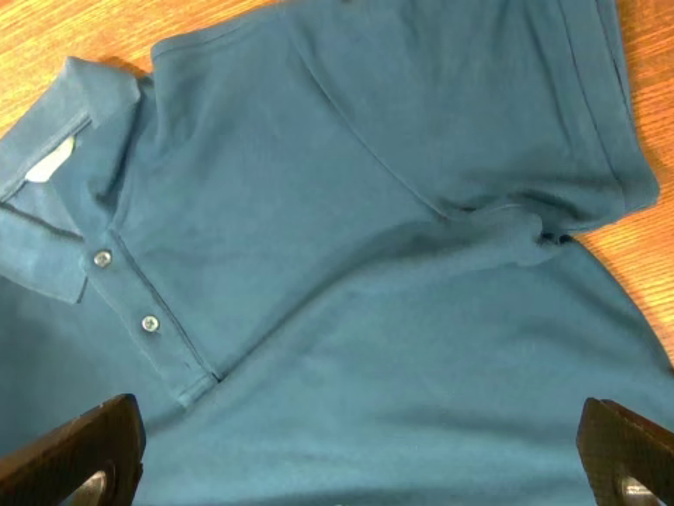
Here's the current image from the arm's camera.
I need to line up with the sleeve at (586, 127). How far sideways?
right: 127 millimeters
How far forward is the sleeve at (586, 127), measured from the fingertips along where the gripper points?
~205 millimeters
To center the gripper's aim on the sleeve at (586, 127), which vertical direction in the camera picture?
up
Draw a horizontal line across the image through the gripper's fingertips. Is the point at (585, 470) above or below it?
below
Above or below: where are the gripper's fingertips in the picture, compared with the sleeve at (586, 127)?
below
